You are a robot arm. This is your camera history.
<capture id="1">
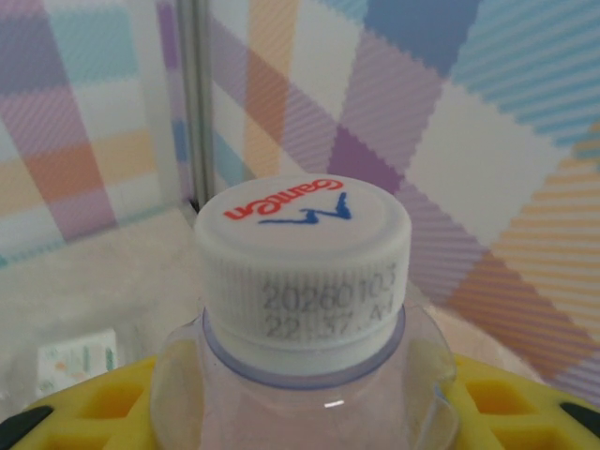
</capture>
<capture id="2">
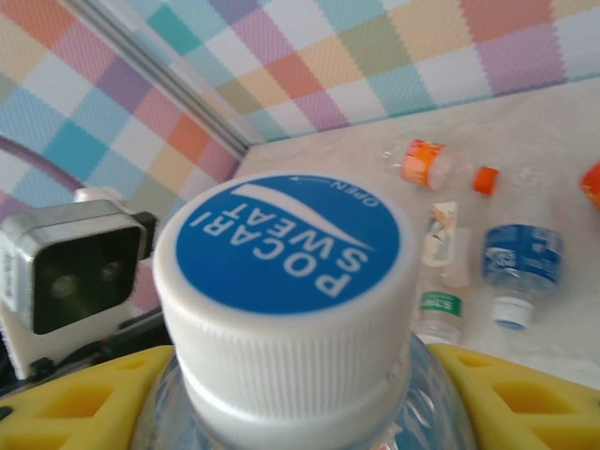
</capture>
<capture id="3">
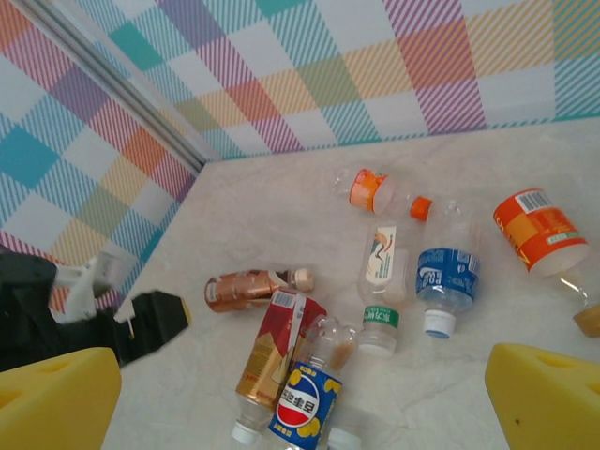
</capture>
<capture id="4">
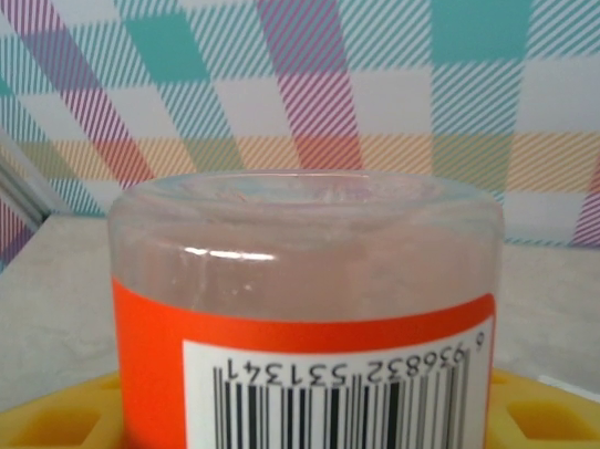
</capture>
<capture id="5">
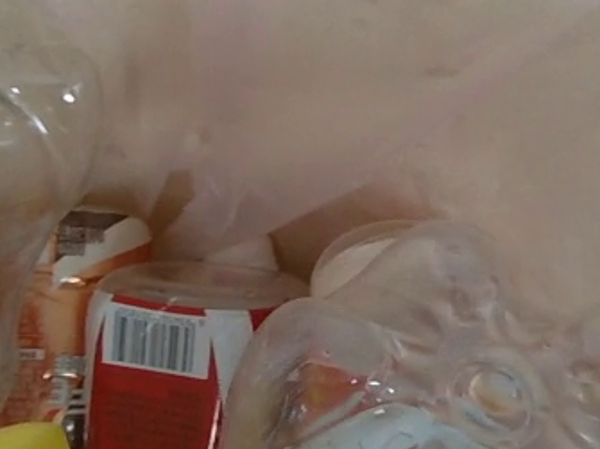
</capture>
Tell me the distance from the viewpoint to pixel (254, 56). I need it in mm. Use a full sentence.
The distance between the camera and pixel (254, 56) comes out to 189 millimeters.
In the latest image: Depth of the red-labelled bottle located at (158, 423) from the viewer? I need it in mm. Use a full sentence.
Relative to the camera, the red-labelled bottle located at (158, 423) sits at a depth of 219 millimeters.
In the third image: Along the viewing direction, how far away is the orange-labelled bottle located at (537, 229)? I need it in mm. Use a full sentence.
By my estimate, the orange-labelled bottle located at (537, 229) is 364 millimeters from the camera.
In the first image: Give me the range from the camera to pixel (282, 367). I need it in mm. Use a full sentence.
The range from the camera to pixel (282, 367) is 66 millimeters.
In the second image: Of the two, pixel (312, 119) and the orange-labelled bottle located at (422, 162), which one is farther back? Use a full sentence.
Between pixel (312, 119) and the orange-labelled bottle located at (422, 162), the more distant from the lens is pixel (312, 119).
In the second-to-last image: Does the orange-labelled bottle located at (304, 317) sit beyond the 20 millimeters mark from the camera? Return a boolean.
true
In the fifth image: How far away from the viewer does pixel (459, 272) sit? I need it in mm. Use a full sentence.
Along the camera's viewing axis, pixel (459, 272) is 204 millimeters out.
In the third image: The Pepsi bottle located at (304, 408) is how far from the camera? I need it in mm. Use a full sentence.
The camera sees the Pepsi bottle located at (304, 408) at a depth of 386 millimeters.
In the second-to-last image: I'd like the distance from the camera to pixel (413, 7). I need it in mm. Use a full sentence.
Pixel (413, 7) has a depth from the camera of 408 millimeters.
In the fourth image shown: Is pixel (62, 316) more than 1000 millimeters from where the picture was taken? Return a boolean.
false
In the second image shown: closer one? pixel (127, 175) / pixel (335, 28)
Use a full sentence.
Of pixel (335, 28) and pixel (127, 175), the one nearer the lens is pixel (335, 28).
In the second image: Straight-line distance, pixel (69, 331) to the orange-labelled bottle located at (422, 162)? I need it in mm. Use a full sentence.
Pixel (69, 331) and the orange-labelled bottle located at (422, 162) sit about 422 millimeters from each other.
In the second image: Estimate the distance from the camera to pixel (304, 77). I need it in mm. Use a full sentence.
Pixel (304, 77) lies at roughly 661 millimeters from the camera.
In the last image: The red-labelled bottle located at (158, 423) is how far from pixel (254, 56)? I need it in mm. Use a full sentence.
From pixel (254, 56) to the red-labelled bottle located at (158, 423) it is 113 millimeters.
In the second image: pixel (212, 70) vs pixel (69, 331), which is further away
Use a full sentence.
From the camera's viewpoint, the farther of pixel (212, 70) and pixel (69, 331) is pixel (212, 70).
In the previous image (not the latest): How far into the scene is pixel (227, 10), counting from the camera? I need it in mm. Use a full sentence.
Pixel (227, 10) appears at a camera distance of 460 millimeters.
